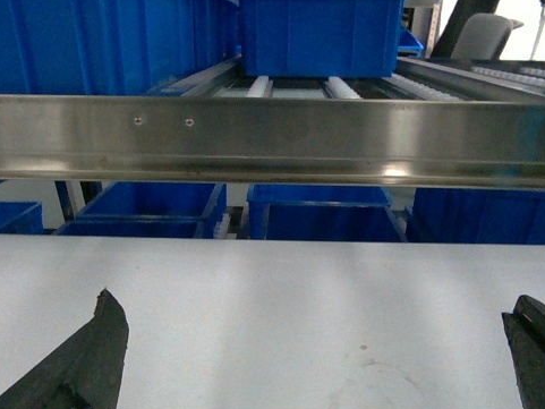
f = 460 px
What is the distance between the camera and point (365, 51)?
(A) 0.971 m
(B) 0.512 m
(A)
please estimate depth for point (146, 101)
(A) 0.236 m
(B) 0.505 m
(B)
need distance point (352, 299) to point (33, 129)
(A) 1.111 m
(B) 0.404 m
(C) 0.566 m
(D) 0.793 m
(B)
